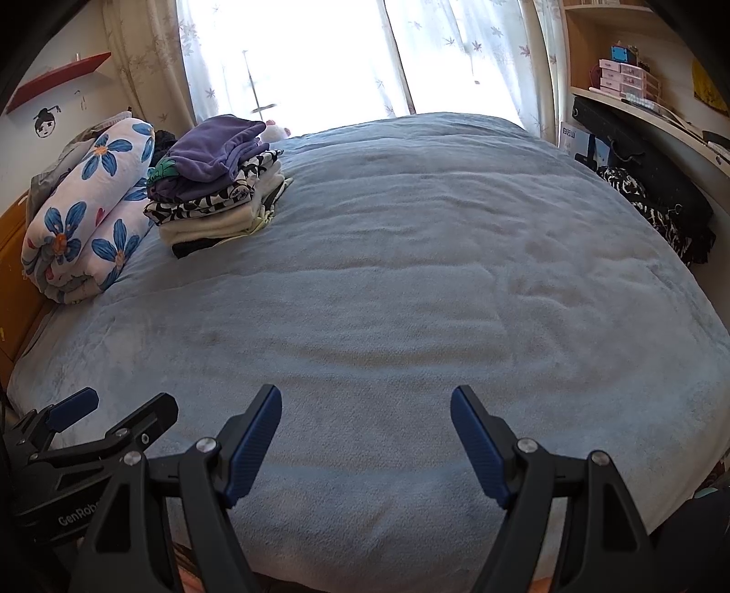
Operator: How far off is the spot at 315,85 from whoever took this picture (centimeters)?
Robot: Approx. 102.0 centimetres.
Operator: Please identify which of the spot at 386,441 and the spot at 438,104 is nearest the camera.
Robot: The spot at 386,441.
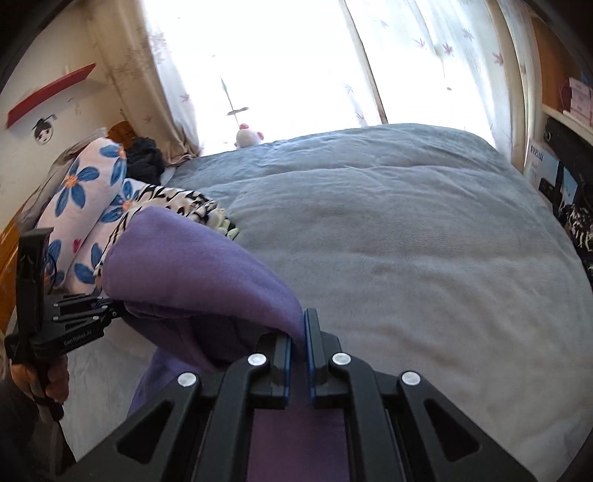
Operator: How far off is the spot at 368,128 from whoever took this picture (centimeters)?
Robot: Approx. 83.1 centimetres.
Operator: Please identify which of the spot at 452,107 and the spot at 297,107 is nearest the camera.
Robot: The spot at 452,107.
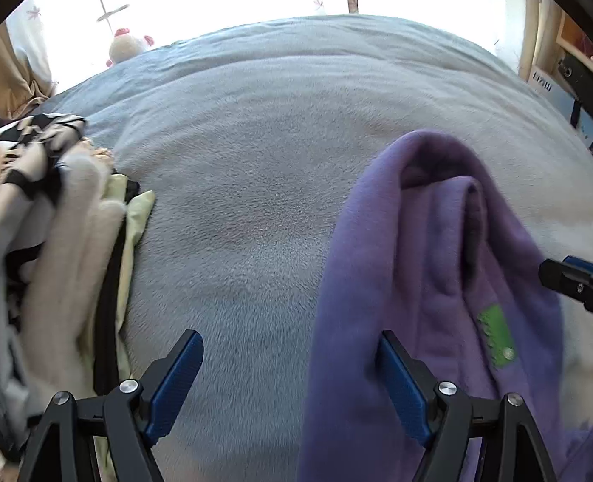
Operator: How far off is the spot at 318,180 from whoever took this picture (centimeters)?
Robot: Approx. 20.0 centimetres.
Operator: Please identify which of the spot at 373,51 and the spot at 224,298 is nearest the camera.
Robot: The spot at 224,298.
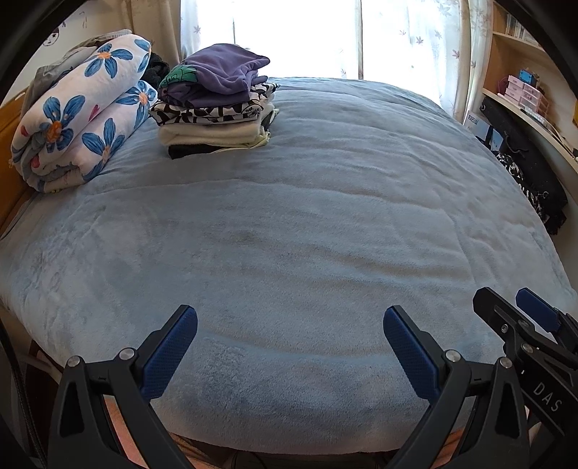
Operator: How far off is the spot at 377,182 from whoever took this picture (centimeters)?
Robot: Approx. 38.3 centimetres.
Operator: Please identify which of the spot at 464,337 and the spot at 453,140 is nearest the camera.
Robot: The spot at 464,337.
